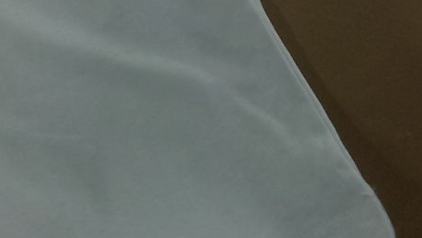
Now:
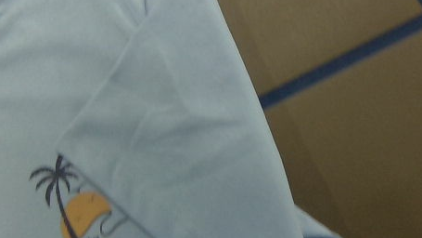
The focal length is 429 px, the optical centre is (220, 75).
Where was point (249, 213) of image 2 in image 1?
out of view
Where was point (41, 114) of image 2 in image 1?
out of view
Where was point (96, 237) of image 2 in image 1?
out of view
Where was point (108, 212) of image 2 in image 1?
out of view
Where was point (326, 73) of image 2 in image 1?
out of view
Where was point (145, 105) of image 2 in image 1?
out of view
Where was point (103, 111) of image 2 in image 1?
out of view
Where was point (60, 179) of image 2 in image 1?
out of view
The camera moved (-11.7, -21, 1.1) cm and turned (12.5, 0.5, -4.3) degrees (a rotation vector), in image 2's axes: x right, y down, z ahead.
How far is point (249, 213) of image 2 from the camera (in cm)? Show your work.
Same point in image 1: out of view, so can't triangulate
Depth ≈ 25.4 cm
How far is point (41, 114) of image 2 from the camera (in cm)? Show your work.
Same point in image 1: out of view, so can't triangulate
Depth ≈ 31.4 cm
